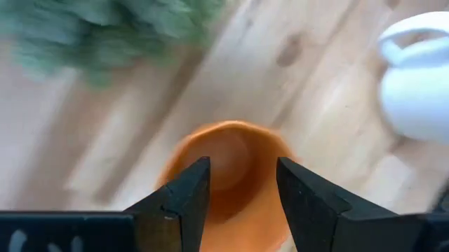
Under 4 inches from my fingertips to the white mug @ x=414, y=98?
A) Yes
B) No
B
